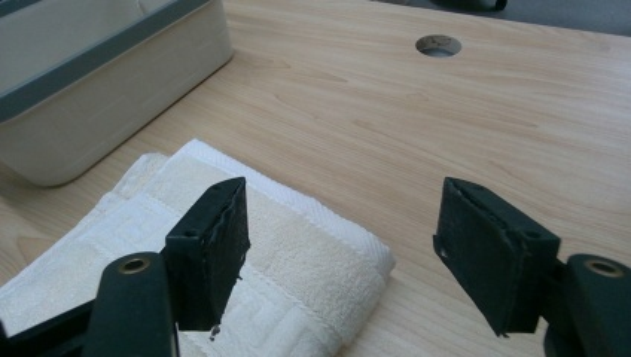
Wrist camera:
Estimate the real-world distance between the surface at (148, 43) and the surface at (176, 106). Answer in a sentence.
Going straight from the surface at (148, 43) to the surface at (176, 106) covers 6.9 cm.
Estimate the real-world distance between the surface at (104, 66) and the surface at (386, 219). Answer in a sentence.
Going straight from the surface at (104, 66) to the surface at (386, 219) covers 25.0 cm.
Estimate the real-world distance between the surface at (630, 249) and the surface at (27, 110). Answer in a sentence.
Going straight from the surface at (630, 249) to the surface at (27, 110) covers 40.3 cm.
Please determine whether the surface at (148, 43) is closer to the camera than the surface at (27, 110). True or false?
false
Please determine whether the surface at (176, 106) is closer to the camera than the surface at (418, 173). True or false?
false
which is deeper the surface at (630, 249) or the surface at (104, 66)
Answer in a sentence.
Between the surface at (630, 249) and the surface at (104, 66), the greater distance from the camera belongs to the surface at (104, 66).
